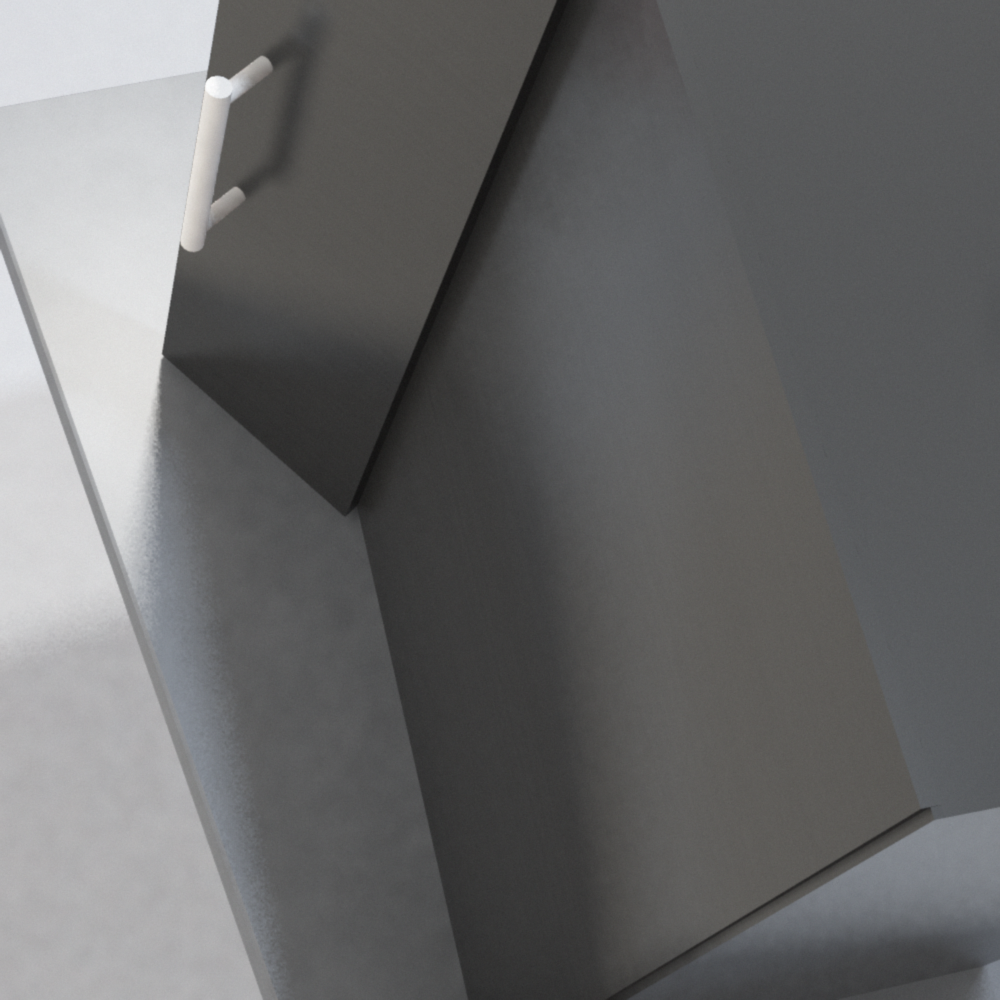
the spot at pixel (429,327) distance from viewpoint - 84.3 cm
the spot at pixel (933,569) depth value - 51.4 cm
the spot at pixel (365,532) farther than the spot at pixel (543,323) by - 30.6 cm
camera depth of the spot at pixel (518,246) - 72.4 cm
